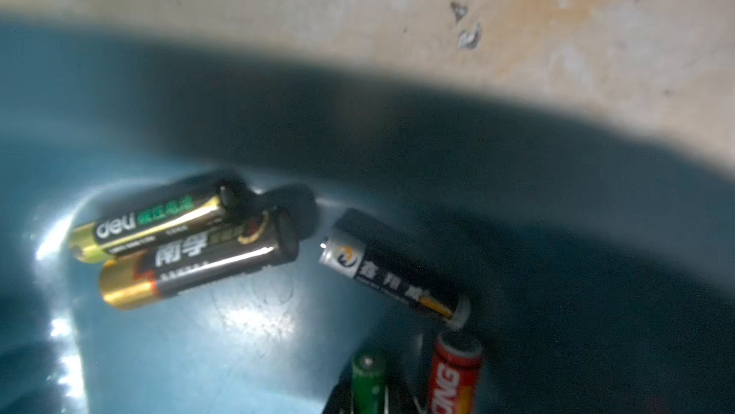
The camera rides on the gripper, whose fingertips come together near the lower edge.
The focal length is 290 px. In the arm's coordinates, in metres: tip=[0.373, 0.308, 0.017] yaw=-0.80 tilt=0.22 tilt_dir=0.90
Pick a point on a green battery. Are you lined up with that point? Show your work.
Green battery: pixel (370, 363)
Spot straight below the gripper: (370, 405)
Gap right in the image ≈ 0.000 m
Gap up in the image ≈ 0.018 m
Image right, in the arm's axes = (cos(yaw), sin(yaw)) = (cos(-0.80), sin(-0.80)) = (0.697, -0.717)
Image up, in the arm's axes = (-sin(yaw), cos(yaw)) = (0.717, 0.697)
Move = gap right × image right + gap up × image up = 0.000 × (0.697, -0.717) + 0.018 × (0.717, 0.697) = (0.013, 0.013) m
Target = tip + move = (0.373, 0.308) + (0.013, 0.013) = (0.386, 0.321) m
Distance to move = √(0.013² + 0.013²) = 0.018 m
Lined up (within 0.02 m)? 0.018 < 0.02, so yes
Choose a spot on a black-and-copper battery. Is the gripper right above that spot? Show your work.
Black-and-copper battery: pixel (233, 248)
Spot straight below the gripper: (370, 405)
Gap right in the image ≈ -0.033 m
Gap up in the image ≈ 0.053 m
Image right, in the arm's axes = (cos(yaw), sin(yaw)) = (cos(-0.80), sin(-0.80)) = (0.697, -0.717)
Image up, in the arm's axes = (-sin(yaw), cos(yaw)) = (0.717, 0.697)
Move = gap right × image right + gap up × image up = -0.033 × (0.697, -0.717) + 0.053 × (0.717, 0.697) = (0.015, 0.061) m
Target = tip + move = (0.373, 0.308) + (0.015, 0.061) = (0.388, 0.369) m
Distance to move = √(0.015² + 0.061²) = 0.063 m
Lined up (within 0.02 m)? 0.063 ≥ 0.02, so no
